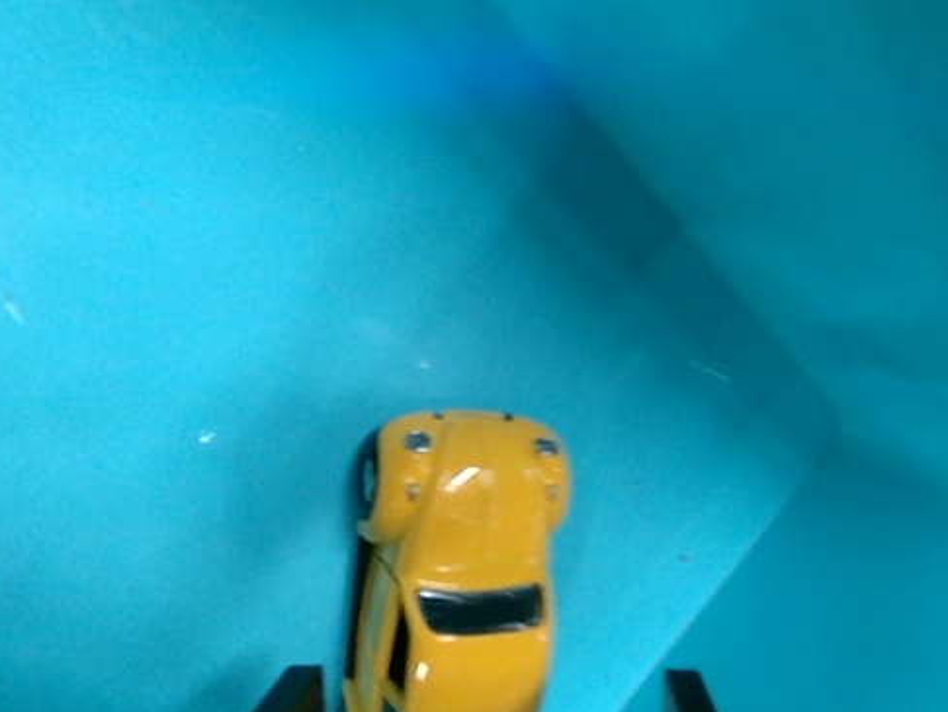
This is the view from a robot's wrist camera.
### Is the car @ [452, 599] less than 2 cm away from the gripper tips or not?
no

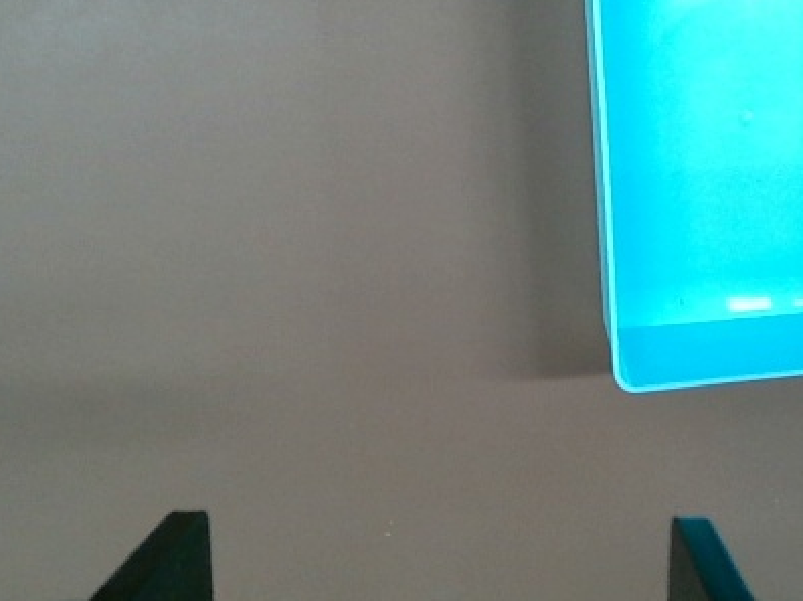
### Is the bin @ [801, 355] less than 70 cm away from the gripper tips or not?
yes

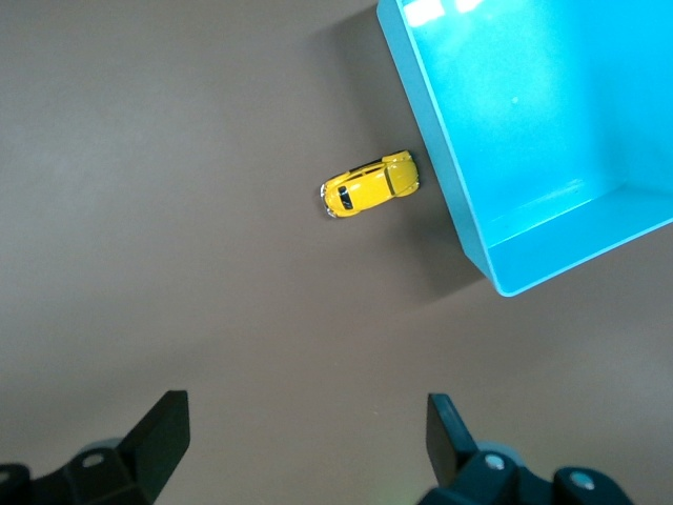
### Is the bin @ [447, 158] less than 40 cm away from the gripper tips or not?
yes

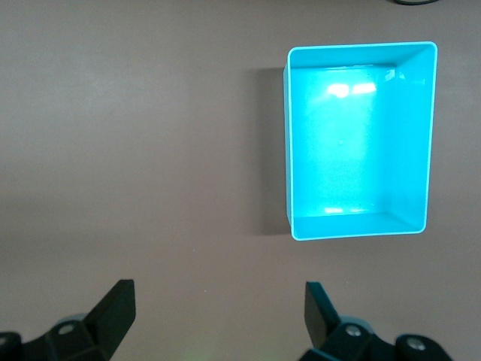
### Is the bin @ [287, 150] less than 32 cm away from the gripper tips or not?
no

